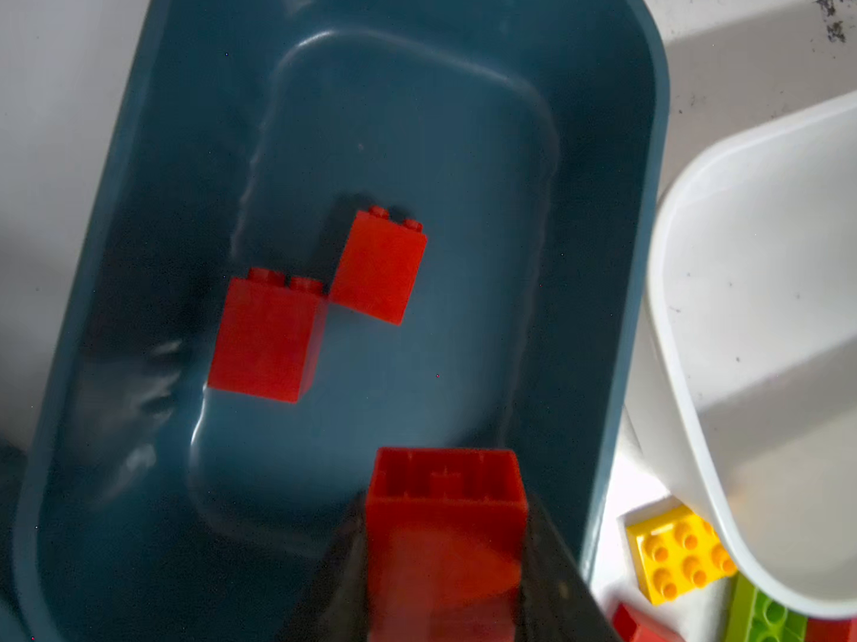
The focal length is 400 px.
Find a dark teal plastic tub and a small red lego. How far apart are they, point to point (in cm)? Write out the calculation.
Dark teal plastic tub: pixel (434, 77), depth: about 18.9 cm
Small red lego: pixel (628, 619), depth: about 18.7 cm
Gap in the image plane: about 25.5 cm
Depth gap = 18.9 - 18.7 = 0.2 cm
Total distance = sqrt(gap in the image plane^2 + depth gap^2) = sqrt(25.5^2 + 0.2^2) = 25.5 cm
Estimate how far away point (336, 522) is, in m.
0.176
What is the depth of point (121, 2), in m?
0.176
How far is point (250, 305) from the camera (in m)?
0.147
